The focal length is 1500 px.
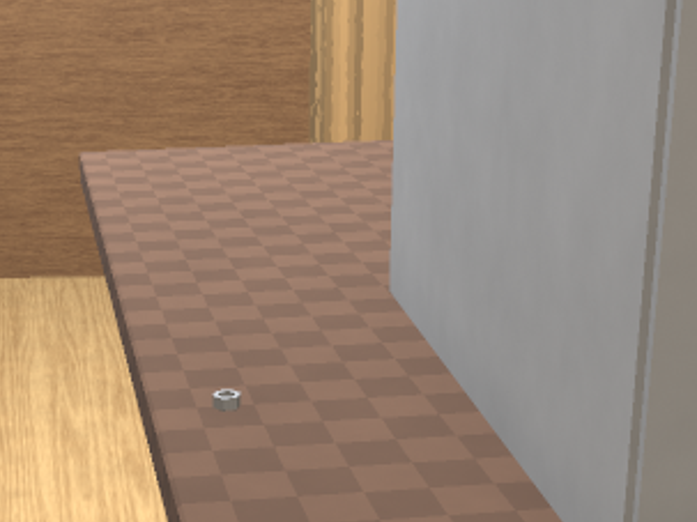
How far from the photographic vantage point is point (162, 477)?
70.7cm

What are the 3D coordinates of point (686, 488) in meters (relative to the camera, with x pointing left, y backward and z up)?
(-0.123, -0.560, -0.084)

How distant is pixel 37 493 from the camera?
7.613ft

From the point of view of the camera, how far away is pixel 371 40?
2.57 meters

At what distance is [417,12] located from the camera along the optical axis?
87.6 cm

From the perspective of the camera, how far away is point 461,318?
31.27 inches

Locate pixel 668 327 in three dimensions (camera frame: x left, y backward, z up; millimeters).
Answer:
(-112, -542, -24)

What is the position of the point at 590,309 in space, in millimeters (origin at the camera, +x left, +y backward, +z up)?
(-93, -596, -19)

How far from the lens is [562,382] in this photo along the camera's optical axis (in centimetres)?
63.2

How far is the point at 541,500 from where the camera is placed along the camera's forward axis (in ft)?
2.15

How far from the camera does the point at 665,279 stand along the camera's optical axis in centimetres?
53.7

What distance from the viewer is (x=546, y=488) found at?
0.66 metres
